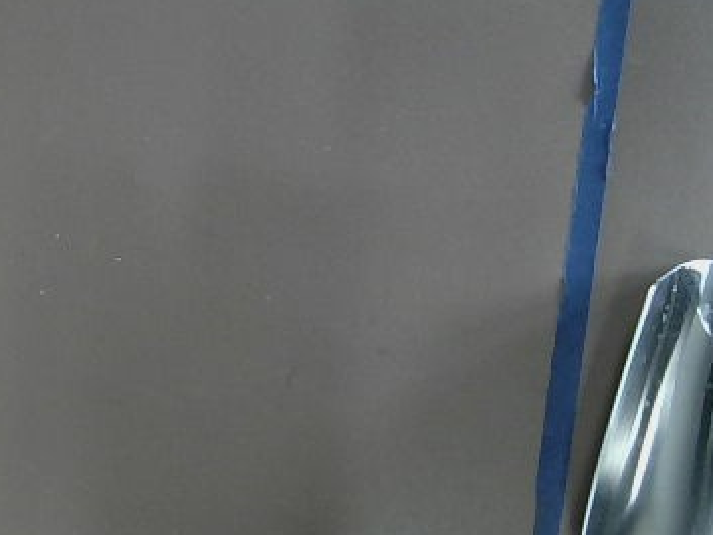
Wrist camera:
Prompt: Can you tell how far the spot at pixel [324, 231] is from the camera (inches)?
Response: Roughly 12.6 inches

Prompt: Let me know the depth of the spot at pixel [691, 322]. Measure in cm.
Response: Roughly 30.3 centimeters

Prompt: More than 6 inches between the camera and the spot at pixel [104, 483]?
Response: Yes

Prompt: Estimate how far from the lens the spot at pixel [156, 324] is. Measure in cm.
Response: Roughly 32.3 centimeters

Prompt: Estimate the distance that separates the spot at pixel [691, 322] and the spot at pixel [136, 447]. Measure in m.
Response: Roughly 0.191 meters

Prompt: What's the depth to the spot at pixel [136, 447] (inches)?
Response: Roughly 12.7 inches

